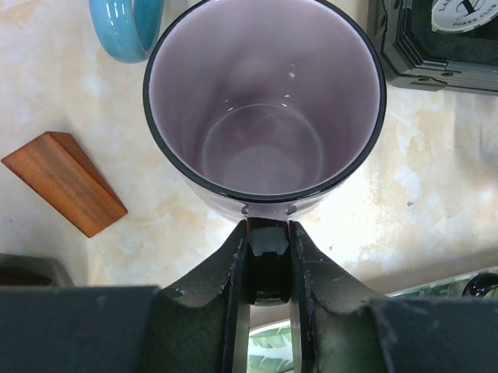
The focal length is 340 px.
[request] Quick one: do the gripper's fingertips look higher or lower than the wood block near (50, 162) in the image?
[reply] Lower
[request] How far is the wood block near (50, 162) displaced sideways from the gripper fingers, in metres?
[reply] 0.120 metres left
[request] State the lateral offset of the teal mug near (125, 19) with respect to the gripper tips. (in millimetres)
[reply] 52 millimetres left
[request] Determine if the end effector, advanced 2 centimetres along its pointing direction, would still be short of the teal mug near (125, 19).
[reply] Yep
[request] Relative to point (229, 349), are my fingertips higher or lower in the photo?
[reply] Higher
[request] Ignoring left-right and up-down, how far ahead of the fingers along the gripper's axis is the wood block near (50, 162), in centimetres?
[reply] 4.5 centimetres
